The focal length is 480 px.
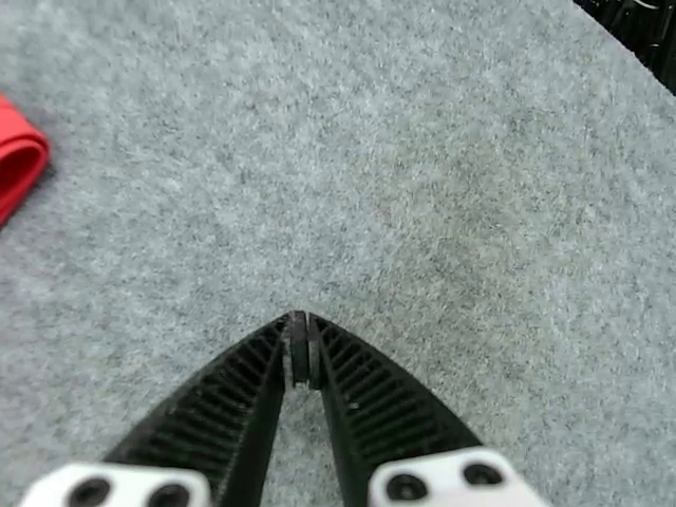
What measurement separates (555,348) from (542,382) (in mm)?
15

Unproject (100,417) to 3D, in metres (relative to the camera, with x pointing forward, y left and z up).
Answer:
(0.142, 0.066, -0.050)

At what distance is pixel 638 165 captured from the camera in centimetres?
21.3

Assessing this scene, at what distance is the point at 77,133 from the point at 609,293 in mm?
209

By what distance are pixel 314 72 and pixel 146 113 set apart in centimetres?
6.1

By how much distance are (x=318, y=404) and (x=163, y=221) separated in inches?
3.09

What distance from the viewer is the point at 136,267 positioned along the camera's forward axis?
150mm

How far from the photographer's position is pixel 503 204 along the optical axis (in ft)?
0.628

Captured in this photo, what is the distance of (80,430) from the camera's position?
0.459ft

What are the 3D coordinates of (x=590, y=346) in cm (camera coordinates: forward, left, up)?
(19.4, -10.7, -4.0)

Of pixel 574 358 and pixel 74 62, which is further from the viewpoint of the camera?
pixel 574 358

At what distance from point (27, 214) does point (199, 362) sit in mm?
67

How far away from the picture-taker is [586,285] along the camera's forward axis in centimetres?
19.7

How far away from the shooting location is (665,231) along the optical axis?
0.212 metres

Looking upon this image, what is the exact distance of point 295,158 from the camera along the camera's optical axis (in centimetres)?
16.9

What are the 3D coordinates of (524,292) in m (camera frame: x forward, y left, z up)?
(0.189, -0.078, -0.018)

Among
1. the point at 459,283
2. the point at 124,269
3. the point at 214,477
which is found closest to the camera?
the point at 214,477

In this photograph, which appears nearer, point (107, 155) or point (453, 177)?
point (107, 155)

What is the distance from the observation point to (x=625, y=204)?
0.208 meters

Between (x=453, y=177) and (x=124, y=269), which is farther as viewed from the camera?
(x=453, y=177)

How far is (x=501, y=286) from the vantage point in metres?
0.186

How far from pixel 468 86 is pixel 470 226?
0.057 m

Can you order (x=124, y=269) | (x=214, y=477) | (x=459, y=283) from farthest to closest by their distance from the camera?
(x=459, y=283), (x=124, y=269), (x=214, y=477)
